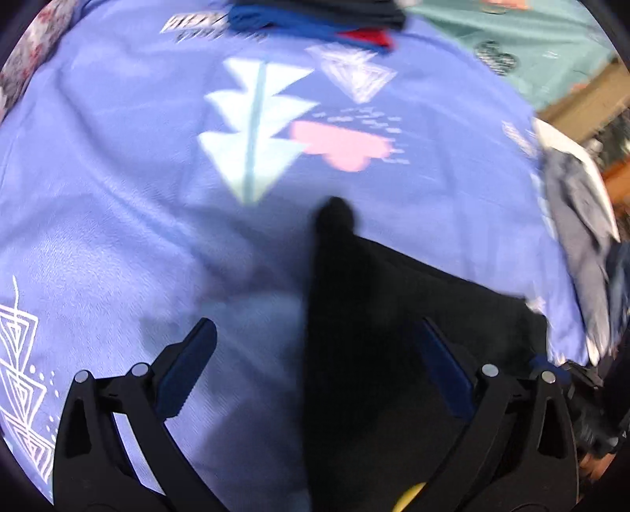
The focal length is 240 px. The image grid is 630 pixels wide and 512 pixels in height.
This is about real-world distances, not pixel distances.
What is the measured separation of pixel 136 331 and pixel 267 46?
270 millimetres

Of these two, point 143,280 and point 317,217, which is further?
point 317,217

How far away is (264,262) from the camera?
0.480 feet

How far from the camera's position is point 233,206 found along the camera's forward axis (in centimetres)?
14.7

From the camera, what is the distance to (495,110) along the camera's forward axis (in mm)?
317

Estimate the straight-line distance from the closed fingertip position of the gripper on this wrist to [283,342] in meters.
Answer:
0.03

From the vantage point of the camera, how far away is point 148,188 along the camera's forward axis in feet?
0.42

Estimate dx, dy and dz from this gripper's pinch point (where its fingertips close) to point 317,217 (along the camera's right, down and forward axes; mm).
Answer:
(2, -57, 33)

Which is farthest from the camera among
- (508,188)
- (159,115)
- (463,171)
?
(508,188)

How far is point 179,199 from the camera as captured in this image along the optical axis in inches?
5.32

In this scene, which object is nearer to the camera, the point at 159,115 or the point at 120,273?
the point at 120,273

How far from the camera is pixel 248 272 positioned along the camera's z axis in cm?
14.2

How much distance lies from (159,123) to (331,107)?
0.484ft

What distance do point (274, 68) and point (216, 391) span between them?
26.5cm

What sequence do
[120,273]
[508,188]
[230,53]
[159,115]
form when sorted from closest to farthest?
[120,273], [159,115], [230,53], [508,188]

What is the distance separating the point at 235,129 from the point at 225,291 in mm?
117

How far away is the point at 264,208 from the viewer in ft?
0.50

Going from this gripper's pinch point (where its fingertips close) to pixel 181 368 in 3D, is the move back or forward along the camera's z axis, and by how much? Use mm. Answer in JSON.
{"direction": "back", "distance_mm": 57}

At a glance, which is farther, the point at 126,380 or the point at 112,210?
the point at 112,210

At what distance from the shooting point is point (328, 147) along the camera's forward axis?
0.590 ft

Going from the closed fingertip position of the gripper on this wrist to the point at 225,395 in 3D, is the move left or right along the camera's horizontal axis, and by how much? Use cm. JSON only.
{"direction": "left", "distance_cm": 5.3}

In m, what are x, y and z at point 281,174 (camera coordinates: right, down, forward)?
(-0.023, -0.053, 0.162)

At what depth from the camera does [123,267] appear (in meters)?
0.12

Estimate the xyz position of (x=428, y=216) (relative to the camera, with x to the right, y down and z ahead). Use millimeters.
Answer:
(99, -29, 194)

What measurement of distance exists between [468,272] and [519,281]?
121 mm

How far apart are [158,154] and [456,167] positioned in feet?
0.94

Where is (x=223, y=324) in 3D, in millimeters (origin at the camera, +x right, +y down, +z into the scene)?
(-53, 43, 130)
